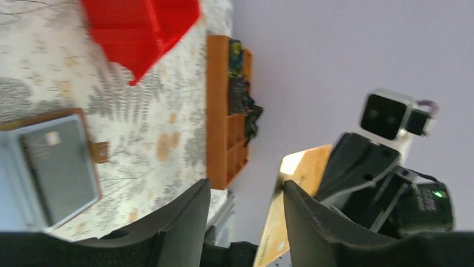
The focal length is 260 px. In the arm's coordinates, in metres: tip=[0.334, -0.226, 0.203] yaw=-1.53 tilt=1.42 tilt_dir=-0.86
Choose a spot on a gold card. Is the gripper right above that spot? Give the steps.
Gold card: at (302, 168)
Going straight down, the gripper lands: left of the picture
Offset right in the picture ~ 0.014 m
Offset up in the picture ~ 0.006 m
Picture right, in the arm's axes = (cos(yaw), sin(yaw)) = (cos(-1.53), sin(-1.53)) = (0.041, -0.999)
Picture up, in the arm's axes = (-sin(yaw), cos(yaw)) = (0.999, 0.041)
Move = offset right * picture right + offset up * picture up = 0.014 * (0.041, -0.999) + 0.006 * (0.999, 0.041) = (0.007, -0.014) m
Target = tip + move = (0.334, -0.226) + (0.007, -0.014) = (0.341, -0.240) m
Length of the move = sqrt(0.007**2 + (-0.014)**2) = 0.016 m
Lined up (within 0.02 m)? 0.016 < 0.02, so yes
